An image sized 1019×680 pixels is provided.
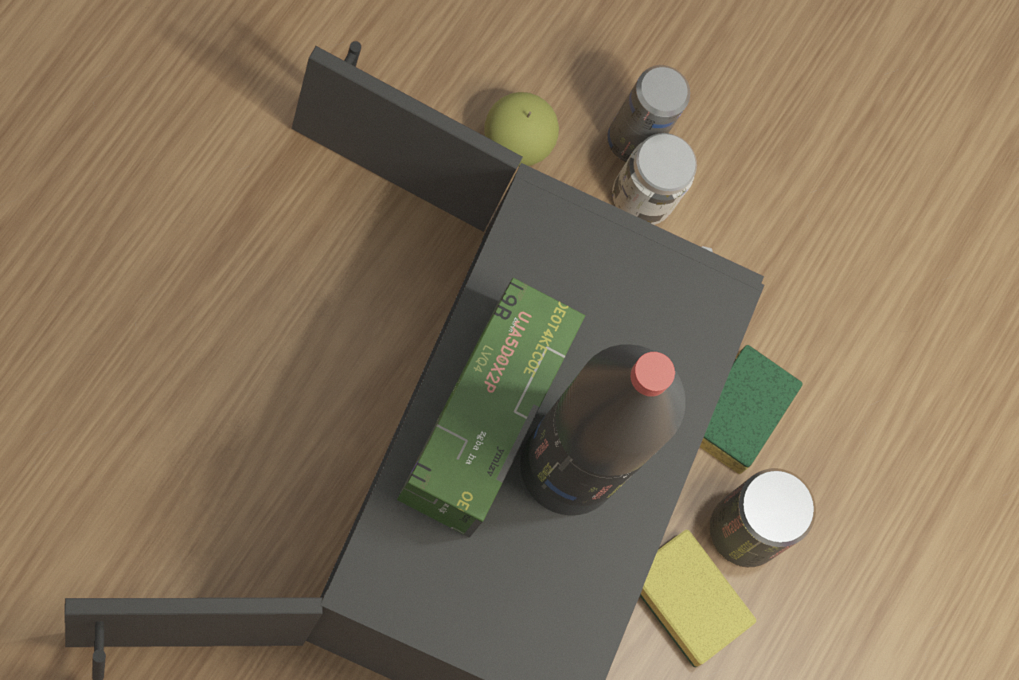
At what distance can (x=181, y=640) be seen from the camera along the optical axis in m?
2.021

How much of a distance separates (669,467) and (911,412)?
0.362 metres

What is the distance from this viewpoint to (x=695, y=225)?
226.6 cm

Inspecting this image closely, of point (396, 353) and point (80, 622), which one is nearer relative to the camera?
point (80, 622)

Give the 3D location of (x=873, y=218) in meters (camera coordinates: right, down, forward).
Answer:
(0.370, -0.123, 2.304)

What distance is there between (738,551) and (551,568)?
0.820 ft

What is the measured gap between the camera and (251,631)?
78.23 inches

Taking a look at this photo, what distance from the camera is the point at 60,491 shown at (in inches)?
81.76

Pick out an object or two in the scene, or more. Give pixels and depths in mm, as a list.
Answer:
- sponge [694,599]: 2130 mm
- bottle [603,429]: 1742 mm

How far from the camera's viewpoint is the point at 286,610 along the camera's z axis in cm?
190.3

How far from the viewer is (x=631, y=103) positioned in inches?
85.54

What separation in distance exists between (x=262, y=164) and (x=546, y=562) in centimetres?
51.6

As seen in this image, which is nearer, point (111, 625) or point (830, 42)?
point (111, 625)

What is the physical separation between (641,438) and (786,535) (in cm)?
38.2

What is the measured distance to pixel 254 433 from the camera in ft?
6.972

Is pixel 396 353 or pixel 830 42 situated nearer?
pixel 396 353

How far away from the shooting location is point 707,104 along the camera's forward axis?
230.6cm

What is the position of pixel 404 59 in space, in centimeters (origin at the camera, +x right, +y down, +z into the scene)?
(-10.4, -28.0, 226.0)
